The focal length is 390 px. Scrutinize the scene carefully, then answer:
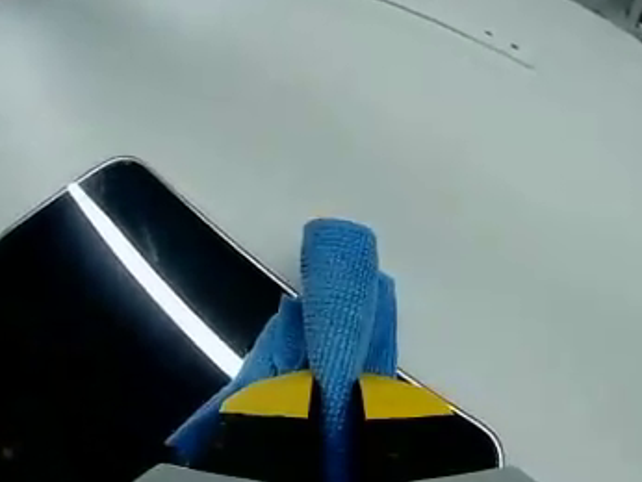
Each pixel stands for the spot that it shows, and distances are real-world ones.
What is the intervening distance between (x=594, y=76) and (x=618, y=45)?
1.007 ft

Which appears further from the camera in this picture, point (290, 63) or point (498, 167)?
point (290, 63)

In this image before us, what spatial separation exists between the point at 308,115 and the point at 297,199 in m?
0.070

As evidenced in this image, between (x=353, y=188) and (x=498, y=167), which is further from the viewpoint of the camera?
(x=498, y=167)

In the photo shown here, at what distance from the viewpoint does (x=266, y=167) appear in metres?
0.198

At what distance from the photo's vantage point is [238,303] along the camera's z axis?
0.146m

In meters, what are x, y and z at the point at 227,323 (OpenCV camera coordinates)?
(-0.034, 0.031, 0.141)

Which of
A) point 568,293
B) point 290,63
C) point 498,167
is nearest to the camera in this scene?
point 568,293

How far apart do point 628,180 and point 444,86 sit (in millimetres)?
168

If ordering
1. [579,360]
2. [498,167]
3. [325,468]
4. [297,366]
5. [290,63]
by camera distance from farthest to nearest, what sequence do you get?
1. [290,63]
2. [498,167]
3. [579,360]
4. [297,366]
5. [325,468]

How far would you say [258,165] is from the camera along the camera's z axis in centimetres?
19.8

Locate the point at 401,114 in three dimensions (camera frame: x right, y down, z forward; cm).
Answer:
(5.3, -8.2, 24.1)

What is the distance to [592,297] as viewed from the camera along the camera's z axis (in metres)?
0.167

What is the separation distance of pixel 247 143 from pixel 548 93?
277mm

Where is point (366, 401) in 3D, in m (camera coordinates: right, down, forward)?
(0.011, 0.039, 0.089)

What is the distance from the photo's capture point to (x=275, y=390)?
94mm

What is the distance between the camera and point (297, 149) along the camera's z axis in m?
0.209

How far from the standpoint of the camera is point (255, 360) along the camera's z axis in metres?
0.130

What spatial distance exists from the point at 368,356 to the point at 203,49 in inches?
10.49

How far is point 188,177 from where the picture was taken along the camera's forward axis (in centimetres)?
18.8

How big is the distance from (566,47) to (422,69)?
299 mm

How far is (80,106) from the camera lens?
217mm
